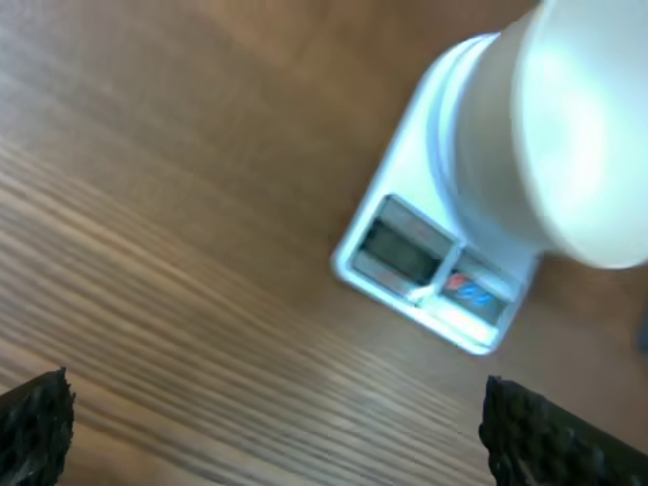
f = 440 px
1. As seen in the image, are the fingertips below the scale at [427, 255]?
Yes.
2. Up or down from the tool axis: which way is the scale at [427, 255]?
Down.
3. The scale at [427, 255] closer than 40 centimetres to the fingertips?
Yes.
